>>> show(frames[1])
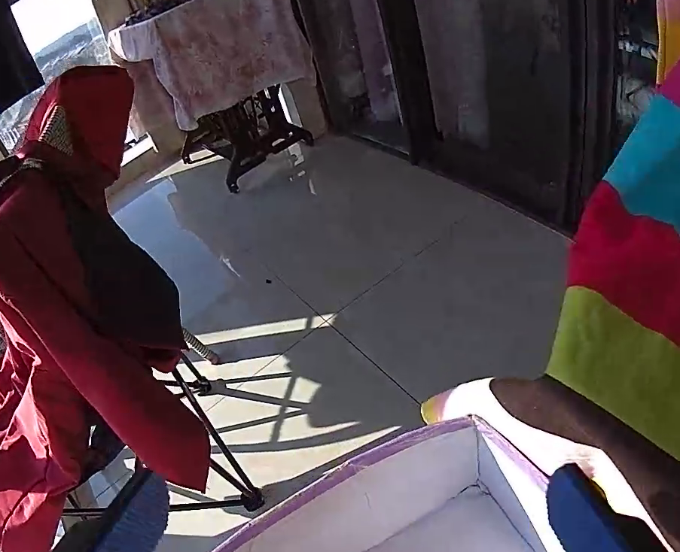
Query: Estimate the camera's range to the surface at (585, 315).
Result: ~16.8 cm
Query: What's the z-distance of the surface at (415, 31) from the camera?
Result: ~126.8 cm
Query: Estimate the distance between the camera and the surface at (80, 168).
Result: ~64.6 cm
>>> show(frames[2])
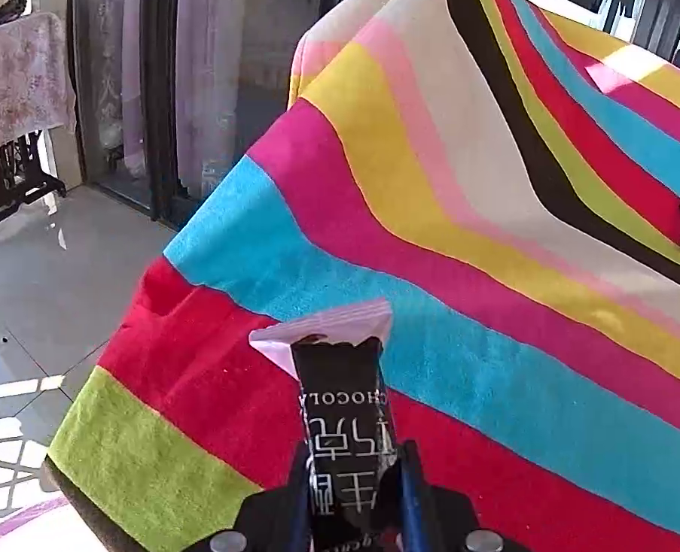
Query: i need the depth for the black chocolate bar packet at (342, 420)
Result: ~10.6 cm
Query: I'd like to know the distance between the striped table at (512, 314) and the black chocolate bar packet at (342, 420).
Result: ~16.2 cm
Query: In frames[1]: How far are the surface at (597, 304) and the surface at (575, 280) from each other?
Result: ~1.7 cm
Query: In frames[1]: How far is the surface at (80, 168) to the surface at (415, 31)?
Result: ~105.1 cm
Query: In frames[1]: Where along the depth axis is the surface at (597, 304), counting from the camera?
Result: ~16.9 cm
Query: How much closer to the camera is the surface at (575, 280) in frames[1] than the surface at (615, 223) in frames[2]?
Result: 18.0 cm
